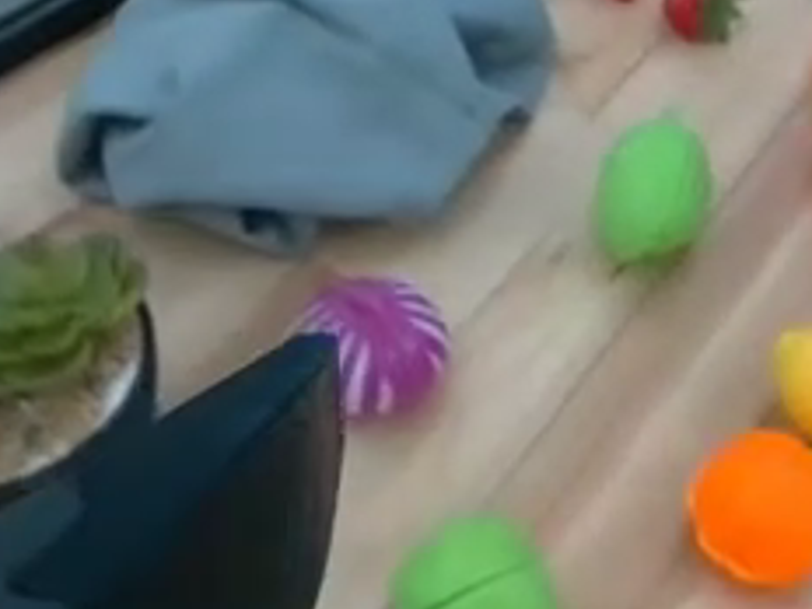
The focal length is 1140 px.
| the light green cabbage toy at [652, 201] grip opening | 4.8 cm |
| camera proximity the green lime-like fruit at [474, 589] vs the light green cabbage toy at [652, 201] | the green lime-like fruit |
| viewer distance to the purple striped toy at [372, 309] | 40.8 cm |
